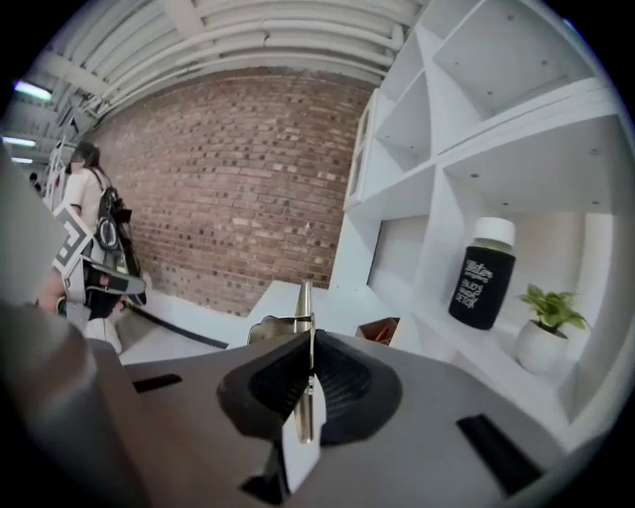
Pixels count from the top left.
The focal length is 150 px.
The camera sees the surface at (248, 195) at a depth of 92.8 cm.
The surface at (431, 280) lies at roughly 21.1 cm from the camera.
Depth comparison of the surface at (233, 158) and the surface at (188, 329): the farther is the surface at (188, 329).
The distance from the camera to the surface at (375, 299) is 76.8 cm.
